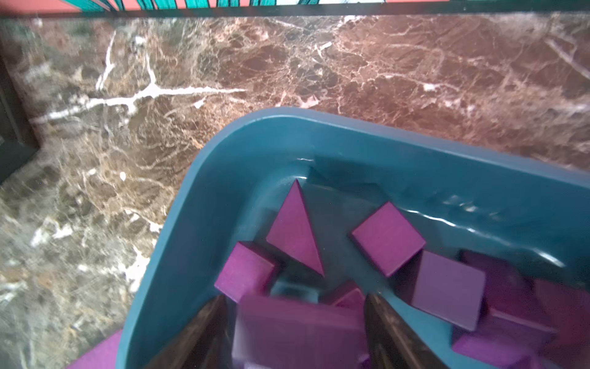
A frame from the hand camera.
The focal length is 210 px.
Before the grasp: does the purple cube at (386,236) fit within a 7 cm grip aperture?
Yep.
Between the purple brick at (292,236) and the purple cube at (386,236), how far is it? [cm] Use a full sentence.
The actual distance between the purple cube at (386,236) and the purple brick at (292,236) is close to 5.4 cm.
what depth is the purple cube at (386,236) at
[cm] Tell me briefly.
The depth of the purple cube at (386,236) is 11.8 cm.
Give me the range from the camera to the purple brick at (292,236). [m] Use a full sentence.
The distance between the lens and the purple brick at (292,236) is 0.127 m.
